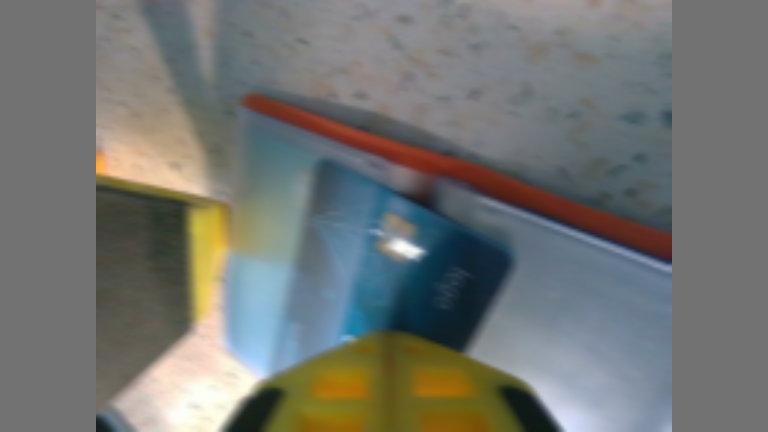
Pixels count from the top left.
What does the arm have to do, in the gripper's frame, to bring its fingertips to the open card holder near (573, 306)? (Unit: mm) Right 38mm, then up 24mm, then back 11mm.
